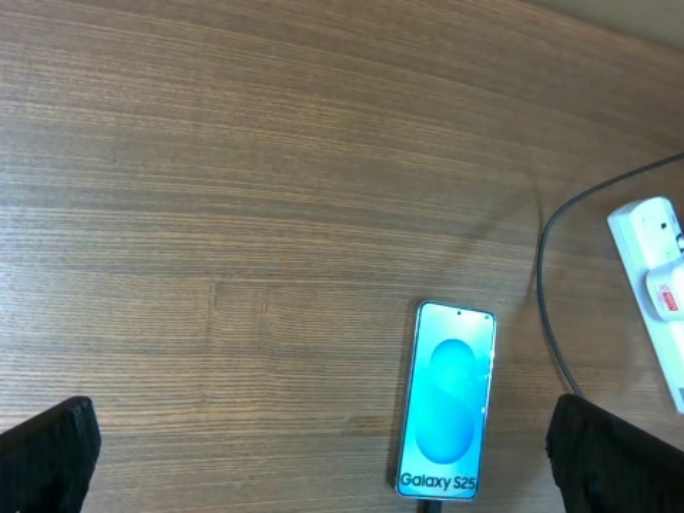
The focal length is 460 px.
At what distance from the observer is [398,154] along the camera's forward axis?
38.0 cm

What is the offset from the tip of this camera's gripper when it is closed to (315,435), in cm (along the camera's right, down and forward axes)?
(-1.5, 9.5, 23.7)

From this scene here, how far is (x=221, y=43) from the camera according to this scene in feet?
1.119

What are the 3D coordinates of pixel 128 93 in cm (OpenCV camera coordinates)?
(-14.9, -11.4, 31.5)

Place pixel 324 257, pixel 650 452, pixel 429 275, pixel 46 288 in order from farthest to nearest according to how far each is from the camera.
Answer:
pixel 429 275
pixel 324 257
pixel 46 288
pixel 650 452

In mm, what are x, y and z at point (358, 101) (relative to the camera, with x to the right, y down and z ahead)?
(13, -125, 374)

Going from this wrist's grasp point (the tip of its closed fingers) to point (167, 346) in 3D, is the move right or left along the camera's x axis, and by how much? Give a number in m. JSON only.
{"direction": "left", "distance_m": 0.113}

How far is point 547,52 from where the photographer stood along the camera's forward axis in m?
0.448

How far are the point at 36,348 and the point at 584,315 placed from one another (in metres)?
0.439

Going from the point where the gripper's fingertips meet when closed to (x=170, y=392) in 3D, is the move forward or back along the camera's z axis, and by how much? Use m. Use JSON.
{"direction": "forward", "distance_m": 0.208}

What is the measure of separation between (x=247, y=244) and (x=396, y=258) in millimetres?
119

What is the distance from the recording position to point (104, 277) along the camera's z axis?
0.298 metres

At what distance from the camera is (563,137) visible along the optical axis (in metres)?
0.442

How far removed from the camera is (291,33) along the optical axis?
1.184 ft

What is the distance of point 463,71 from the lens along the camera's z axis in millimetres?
412

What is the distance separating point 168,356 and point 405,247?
195mm

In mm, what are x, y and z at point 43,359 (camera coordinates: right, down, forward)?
(-187, 65, 280)

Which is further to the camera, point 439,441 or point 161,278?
point 439,441

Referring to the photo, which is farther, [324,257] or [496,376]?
[496,376]

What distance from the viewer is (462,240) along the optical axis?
39.2 cm

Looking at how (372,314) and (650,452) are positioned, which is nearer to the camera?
(650,452)

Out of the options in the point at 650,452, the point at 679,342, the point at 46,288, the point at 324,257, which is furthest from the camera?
the point at 679,342

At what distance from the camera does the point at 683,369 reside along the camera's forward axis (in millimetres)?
433

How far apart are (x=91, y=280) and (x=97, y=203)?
0.051 metres

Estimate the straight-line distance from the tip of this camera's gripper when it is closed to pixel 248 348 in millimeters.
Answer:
239

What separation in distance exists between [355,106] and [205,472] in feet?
0.961

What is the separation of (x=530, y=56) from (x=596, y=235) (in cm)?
18.1
